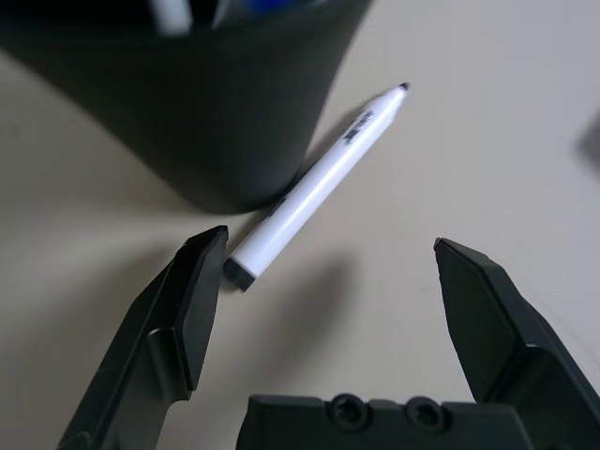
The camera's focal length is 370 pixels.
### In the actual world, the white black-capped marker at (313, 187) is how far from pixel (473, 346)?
Approx. 8.6 centimetres

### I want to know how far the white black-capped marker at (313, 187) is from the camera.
Approx. 15.7 centimetres

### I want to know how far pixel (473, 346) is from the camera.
Approx. 9.8 centimetres

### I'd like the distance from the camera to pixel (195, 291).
Approx. 9.1 centimetres

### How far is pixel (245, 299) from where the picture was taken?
Approx. 15.6 centimetres

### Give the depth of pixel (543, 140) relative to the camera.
Approx. 17.4 centimetres

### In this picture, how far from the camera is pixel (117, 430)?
Approx. 6.3 centimetres

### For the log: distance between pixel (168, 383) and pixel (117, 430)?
Approx. 2.2 centimetres

